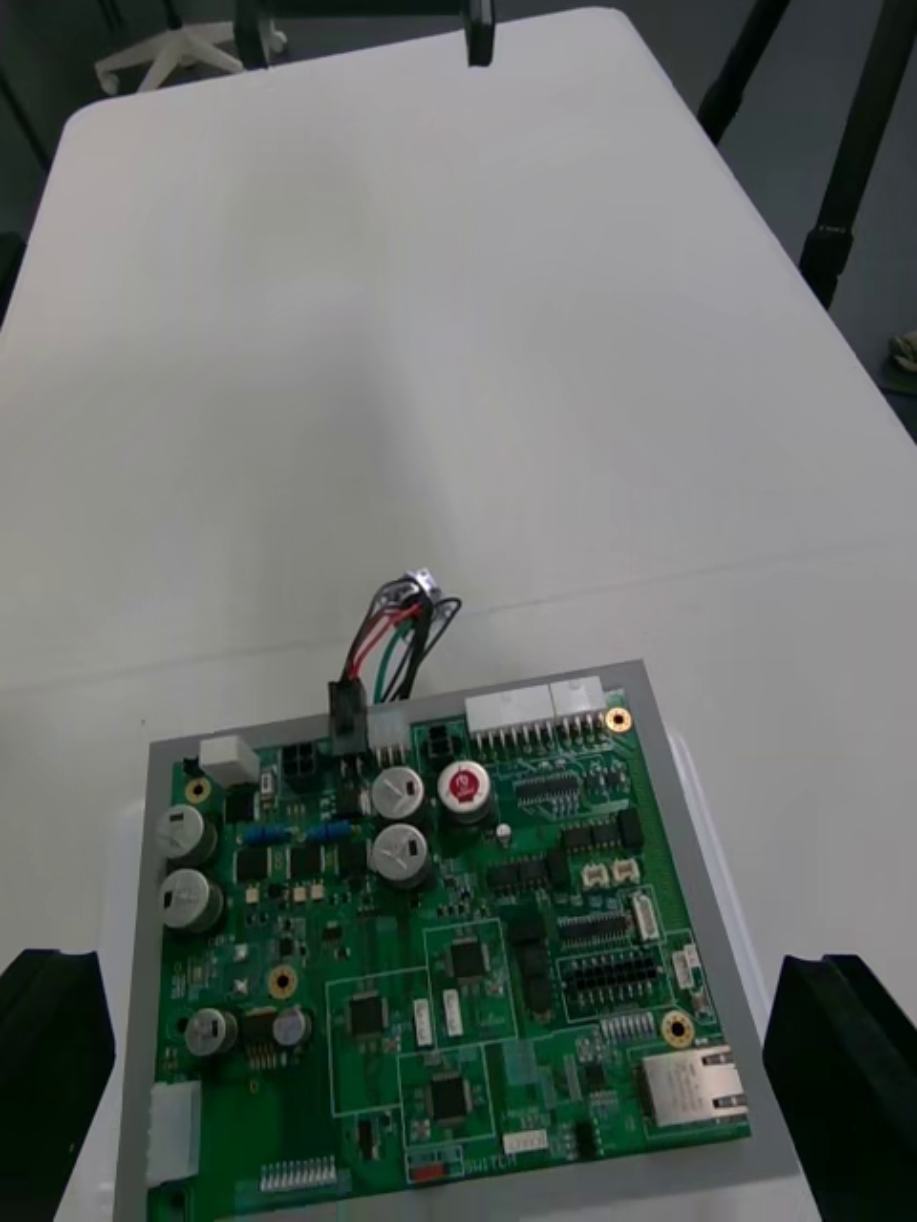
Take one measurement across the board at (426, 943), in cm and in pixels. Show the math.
True span ≈ 17.5 cm
Opposite edges: (160, 985), (685, 903)
Apparent span = √((685 − 160)² + (985 − 903)²) = 531 px
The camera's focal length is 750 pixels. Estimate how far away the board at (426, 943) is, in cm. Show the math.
Distance = focal length × true span ÷ apparent span = 750 × 17.5 ÷ 531 = 24.7 cm
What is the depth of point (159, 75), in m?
2.574
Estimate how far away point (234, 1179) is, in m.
0.218
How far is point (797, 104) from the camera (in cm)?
216.6
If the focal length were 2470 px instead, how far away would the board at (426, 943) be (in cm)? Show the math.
Distance = focal length × true span ÷ apparent span = 2470 × 17.5 ÷ 531 = 81.4 cm
